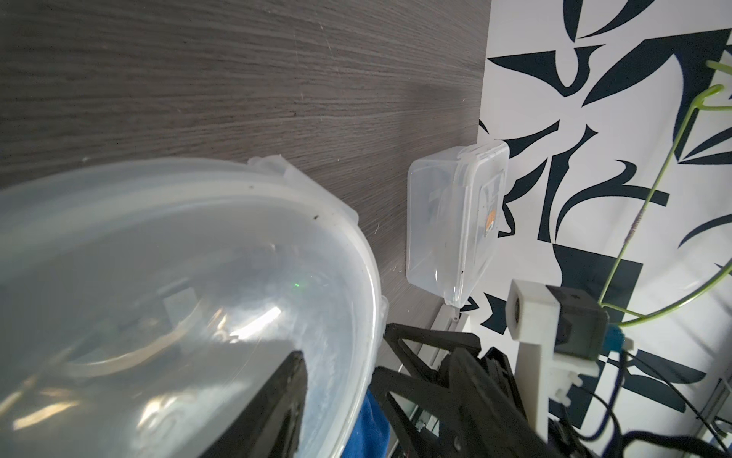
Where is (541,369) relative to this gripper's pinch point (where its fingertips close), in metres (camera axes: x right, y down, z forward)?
(0.099, 0.031, 0.055)

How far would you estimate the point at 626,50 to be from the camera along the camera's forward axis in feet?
1.269

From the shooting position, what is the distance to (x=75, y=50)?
0.303 ft

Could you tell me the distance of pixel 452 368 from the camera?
0.296ft

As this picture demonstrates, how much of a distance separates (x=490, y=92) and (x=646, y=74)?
0.219 meters

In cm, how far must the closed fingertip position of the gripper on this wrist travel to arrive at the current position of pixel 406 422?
9.8

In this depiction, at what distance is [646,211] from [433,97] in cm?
41.8

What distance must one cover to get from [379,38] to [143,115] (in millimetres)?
185

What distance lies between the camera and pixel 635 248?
0.449m

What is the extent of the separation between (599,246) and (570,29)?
1.172ft

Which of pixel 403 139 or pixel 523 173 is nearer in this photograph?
pixel 403 139

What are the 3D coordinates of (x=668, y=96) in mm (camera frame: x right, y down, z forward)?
(439, -172, 377)

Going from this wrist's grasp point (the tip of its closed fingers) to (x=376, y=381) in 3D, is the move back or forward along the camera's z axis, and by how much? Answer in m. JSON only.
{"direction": "forward", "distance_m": 0.068}

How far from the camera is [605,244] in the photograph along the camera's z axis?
0.472 m

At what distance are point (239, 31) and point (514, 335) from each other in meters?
0.224

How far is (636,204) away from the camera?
1.417 ft

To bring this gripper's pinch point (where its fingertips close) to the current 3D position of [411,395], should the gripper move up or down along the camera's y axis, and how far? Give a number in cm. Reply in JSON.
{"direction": "down", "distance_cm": 4.8}

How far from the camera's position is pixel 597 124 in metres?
0.431

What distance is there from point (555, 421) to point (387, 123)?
255 millimetres

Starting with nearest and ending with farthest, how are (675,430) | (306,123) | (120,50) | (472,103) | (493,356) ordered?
(120,50) → (306,123) → (493,356) → (472,103) → (675,430)

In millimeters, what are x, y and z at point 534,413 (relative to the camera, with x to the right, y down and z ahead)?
(99, 110, 156)

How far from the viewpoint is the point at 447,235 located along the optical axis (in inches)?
10.93

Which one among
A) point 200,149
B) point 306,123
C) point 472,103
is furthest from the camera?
point 472,103

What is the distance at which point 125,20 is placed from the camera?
0.100m

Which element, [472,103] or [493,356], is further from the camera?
[472,103]

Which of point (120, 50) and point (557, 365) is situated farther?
point (557, 365)

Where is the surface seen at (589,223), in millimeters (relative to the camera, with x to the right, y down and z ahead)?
(406, 6, 478)
